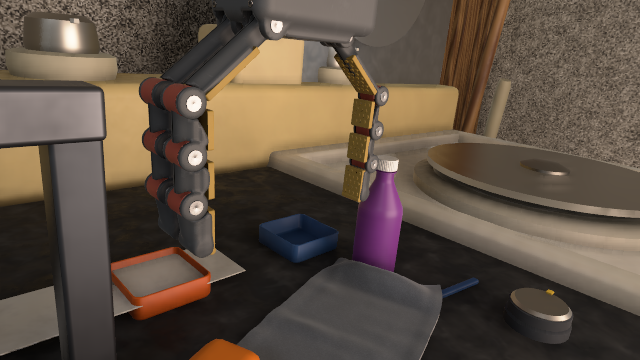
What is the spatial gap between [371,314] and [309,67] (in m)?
0.939

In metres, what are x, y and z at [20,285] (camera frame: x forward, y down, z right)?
(0.539, 0.134, -0.381)

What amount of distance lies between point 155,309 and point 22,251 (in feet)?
0.900

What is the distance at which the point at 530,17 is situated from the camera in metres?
2.640

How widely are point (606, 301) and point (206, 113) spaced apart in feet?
2.208

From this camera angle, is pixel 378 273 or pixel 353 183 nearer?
pixel 353 183

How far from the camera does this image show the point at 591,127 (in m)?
2.489

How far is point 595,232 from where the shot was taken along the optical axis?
2.696 ft

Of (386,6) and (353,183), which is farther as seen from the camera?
(386,6)

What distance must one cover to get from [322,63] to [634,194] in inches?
35.31

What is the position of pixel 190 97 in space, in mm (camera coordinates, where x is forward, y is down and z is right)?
(194, -38, -59)

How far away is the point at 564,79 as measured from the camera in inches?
100.56

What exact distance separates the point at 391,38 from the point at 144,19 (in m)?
0.887

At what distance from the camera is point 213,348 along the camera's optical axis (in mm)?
380

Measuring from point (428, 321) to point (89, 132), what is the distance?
434 millimetres

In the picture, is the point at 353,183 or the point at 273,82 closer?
the point at 353,183

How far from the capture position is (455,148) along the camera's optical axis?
1.269m

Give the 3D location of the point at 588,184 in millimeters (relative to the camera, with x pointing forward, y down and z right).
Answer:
(993, 11, 629)

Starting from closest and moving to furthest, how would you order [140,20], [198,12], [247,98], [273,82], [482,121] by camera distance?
1. [247,98]
2. [273,82]
3. [140,20]
4. [198,12]
5. [482,121]

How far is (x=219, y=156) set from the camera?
1056 mm

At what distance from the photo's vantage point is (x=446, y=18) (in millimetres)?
1761

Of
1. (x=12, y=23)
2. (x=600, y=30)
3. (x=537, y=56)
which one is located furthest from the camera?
(x=537, y=56)

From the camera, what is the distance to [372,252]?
61.3 cm
